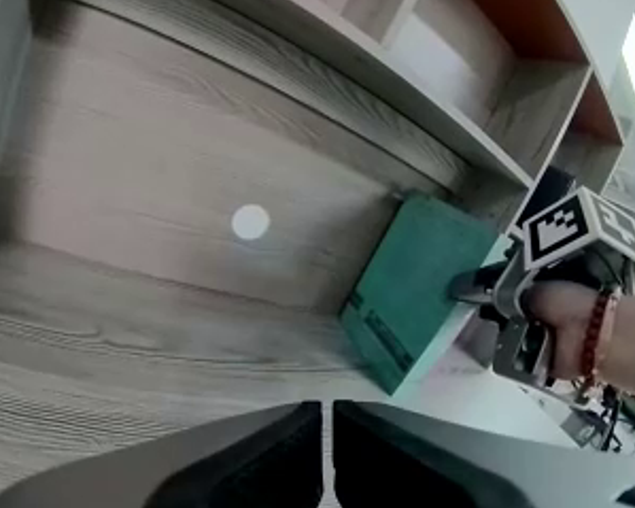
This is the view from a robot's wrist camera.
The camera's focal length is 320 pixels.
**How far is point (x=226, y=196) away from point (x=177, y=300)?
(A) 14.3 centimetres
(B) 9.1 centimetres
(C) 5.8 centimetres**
(A) 14.3 centimetres

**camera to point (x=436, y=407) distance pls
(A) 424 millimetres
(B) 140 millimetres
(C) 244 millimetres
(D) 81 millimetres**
(A) 424 millimetres

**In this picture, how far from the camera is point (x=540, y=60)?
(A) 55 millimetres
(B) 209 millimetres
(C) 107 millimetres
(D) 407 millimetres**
(D) 407 millimetres

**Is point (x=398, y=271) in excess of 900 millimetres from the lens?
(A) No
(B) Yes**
(A) No

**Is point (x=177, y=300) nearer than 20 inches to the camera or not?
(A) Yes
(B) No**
(A) Yes

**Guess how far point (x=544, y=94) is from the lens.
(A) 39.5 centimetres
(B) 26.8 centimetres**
(A) 39.5 centimetres

